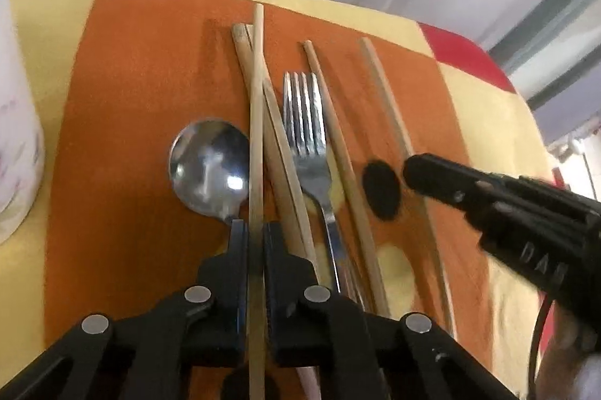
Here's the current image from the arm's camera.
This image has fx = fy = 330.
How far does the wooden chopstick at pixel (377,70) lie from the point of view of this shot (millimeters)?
It's 203 millimeters away.
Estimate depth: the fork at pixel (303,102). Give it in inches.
Roughly 6.7 inches.
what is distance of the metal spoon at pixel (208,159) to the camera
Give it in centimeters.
About 13.3 centimeters.
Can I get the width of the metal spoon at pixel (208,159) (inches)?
1.3 inches, roughly.
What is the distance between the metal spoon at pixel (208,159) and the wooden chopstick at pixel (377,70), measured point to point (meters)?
My estimate is 0.135 meters.
